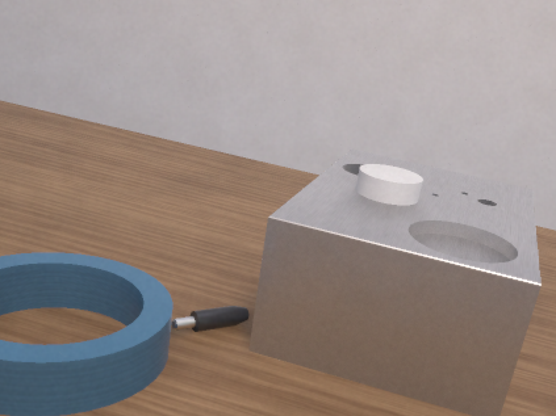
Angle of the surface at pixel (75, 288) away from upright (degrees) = 0 degrees
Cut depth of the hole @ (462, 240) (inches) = 0.3 inches
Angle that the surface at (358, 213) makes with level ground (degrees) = 0 degrees
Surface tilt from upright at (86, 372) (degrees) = 0 degrees
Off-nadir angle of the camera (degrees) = 72 degrees
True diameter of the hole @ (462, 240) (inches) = 2.0 inches
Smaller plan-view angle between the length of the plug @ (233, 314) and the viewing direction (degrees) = 56 degrees
